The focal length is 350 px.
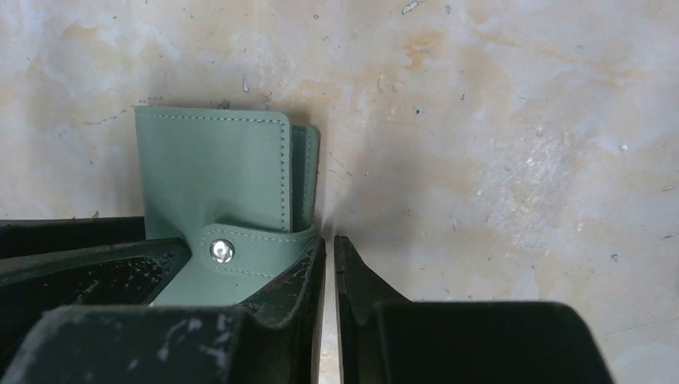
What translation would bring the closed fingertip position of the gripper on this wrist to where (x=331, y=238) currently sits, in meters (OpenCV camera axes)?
(0.000, -0.001, 0.005)

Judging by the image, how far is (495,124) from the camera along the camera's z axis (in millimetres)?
126

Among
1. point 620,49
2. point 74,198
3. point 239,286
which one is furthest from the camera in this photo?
point 74,198

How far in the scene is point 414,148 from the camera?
13.5 centimetres

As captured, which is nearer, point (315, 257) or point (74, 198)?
point (315, 257)

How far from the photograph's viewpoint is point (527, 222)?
0.13 m

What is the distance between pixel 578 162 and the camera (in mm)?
122

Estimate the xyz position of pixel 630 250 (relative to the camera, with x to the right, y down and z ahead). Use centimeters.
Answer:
(10.7, 2.1, 12.5)

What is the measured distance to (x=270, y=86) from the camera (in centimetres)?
14.3

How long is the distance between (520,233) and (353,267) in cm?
7.2

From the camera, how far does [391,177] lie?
140 millimetres

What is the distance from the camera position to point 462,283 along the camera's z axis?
0.14 m

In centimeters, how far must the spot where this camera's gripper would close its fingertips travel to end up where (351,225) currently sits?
1.2

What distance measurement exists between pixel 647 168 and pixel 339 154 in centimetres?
10.9

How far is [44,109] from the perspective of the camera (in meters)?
0.17

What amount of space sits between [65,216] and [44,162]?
31 mm

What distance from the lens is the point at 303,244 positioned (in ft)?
0.47

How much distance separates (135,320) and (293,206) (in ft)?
0.37

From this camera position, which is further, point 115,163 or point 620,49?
point 115,163

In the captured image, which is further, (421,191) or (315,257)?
(421,191)

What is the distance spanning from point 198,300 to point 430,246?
11.0 centimetres

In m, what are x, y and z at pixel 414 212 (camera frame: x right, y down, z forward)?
(0.030, 0.007, 0.142)

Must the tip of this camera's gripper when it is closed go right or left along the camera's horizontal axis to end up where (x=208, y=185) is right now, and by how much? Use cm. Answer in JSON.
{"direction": "left", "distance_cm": 5.0}

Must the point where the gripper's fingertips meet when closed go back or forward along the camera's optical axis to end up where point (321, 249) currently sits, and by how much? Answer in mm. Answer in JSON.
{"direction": "back", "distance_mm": 18}

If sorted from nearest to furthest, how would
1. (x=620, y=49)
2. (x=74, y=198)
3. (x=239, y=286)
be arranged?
(x=620, y=49) → (x=239, y=286) → (x=74, y=198)

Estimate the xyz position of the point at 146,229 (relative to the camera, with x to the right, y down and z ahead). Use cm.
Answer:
(-8.8, 1.6, 15.7)

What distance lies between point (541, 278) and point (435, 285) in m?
0.04
